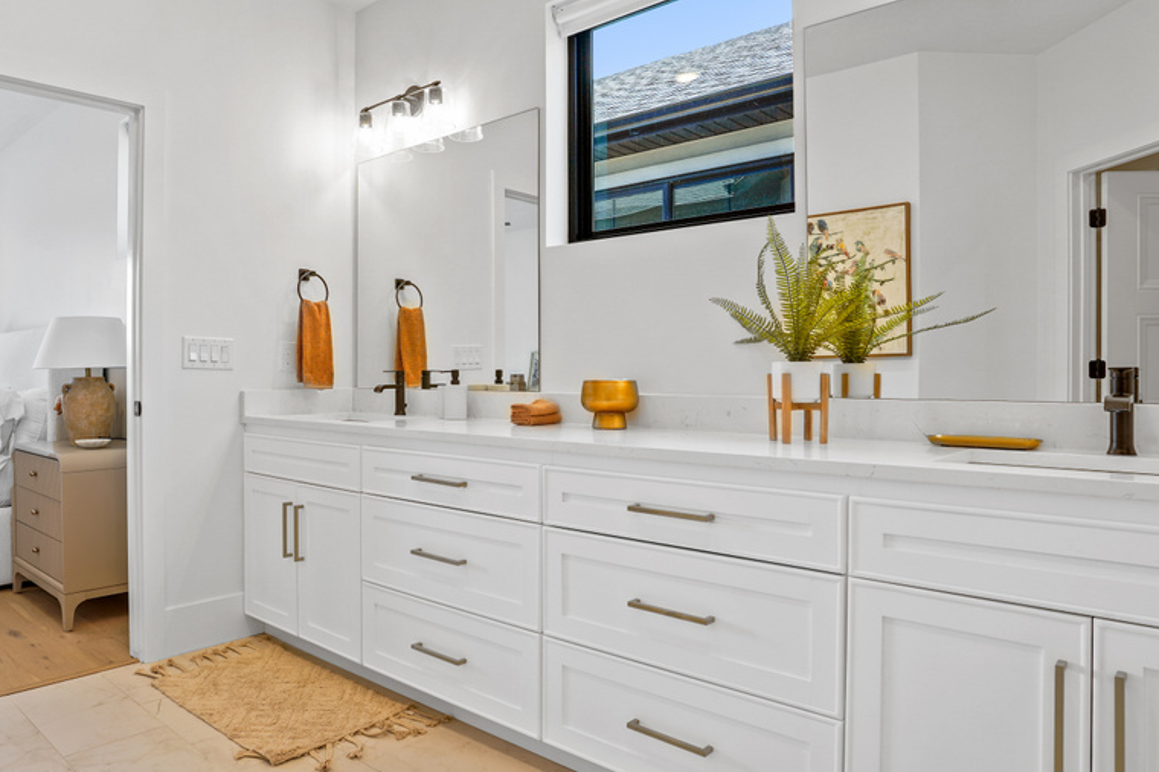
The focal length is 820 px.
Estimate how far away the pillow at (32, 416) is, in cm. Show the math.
Edge pixels: (37, 387), (30, 443)
Actual size ≈ 25.8 cm
Size in the image = √((37 − 30)² + (443 − 387)²) = 56 px
Depth = focal length × actual size ÷ size in the image = 820 × 25.8 ÷ 56 = 377.8 cm
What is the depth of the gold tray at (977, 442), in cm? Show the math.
Edge pixels: (928, 440), (1040, 445)
Actual size ≈ 23.2 cm
Size in the image = √((1040 − 928)² + (445 − 440)²) = 112 px
Depth = focal length × actual size ÷ size in the image = 820 × 23.2 ÷ 112 = 169.9 cm
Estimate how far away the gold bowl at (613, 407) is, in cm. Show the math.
Edge pixels: (580, 402), (638, 402)
Actual size ≈ 16.0 cm
Size in the image = 638 − 580 = 58 px
Depth = focal length × actual size ÷ size in the image = 820 × 16.0 ÷ 58 = 226.2 cm
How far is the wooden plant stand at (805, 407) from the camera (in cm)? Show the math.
Edge pixels: (785, 371), (785, 444)
Actual size ≈ 16.9 cm
Size in the image = 444 − 371 = 73 px
Depth = focal length × actual size ÷ size in the image = 820 × 16.9 ÷ 73 = 189.8 cm
